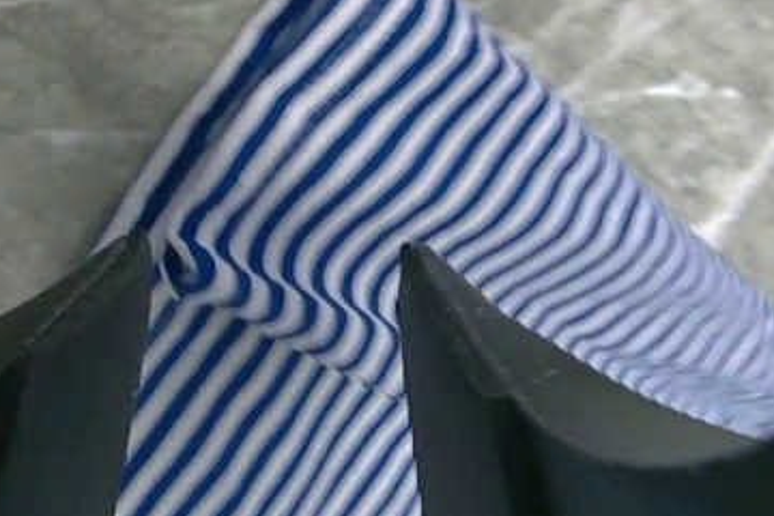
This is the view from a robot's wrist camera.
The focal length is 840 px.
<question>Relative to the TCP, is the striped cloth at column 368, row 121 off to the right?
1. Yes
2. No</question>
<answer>1</answer>
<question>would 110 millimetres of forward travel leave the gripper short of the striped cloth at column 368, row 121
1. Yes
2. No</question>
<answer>2</answer>
